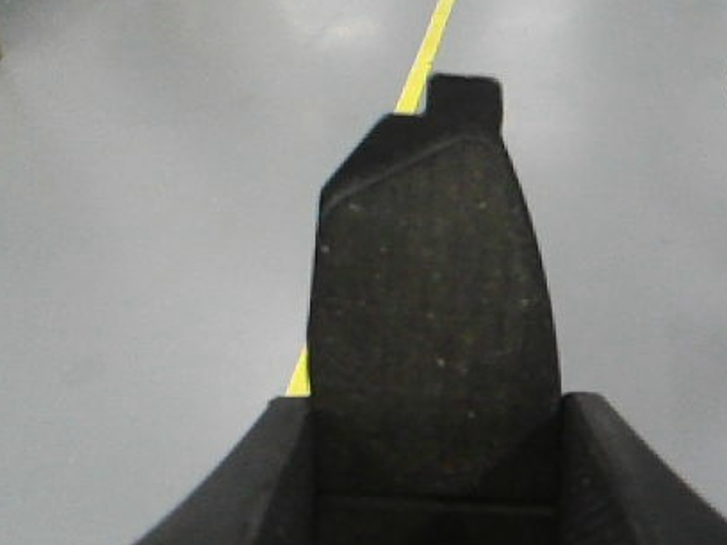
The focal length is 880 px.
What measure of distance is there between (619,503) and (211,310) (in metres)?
1.736

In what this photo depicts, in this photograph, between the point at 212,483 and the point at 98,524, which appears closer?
the point at 212,483

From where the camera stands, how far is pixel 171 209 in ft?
6.986

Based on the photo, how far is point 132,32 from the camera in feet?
10.190

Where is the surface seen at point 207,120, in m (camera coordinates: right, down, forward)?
(-0.436, -0.429, 2.500)

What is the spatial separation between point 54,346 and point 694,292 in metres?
1.255

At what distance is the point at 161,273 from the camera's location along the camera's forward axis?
6.295ft

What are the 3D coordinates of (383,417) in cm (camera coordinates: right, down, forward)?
(0.3, 1.9, 11.8)

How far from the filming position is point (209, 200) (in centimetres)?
214.4

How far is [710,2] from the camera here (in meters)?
2.951

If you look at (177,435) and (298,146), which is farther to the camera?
(298,146)

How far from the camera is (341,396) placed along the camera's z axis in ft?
0.390

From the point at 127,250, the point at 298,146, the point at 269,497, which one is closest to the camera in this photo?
the point at 269,497

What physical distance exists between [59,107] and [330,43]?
33.78 inches

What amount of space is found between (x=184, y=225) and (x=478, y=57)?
1.154 metres

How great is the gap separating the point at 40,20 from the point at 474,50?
1.622 meters

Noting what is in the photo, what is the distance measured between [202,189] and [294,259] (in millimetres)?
412

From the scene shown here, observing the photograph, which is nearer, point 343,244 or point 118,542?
point 343,244

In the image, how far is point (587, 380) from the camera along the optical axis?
154.4 cm

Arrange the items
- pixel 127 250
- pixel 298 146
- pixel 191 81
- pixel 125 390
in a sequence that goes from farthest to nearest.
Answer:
pixel 191 81, pixel 298 146, pixel 127 250, pixel 125 390

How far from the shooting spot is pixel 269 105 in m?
2.539

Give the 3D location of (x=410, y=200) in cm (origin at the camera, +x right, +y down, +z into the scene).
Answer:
(0.7, -1.0, 12.1)

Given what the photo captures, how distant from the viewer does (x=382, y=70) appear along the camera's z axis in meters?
2.679
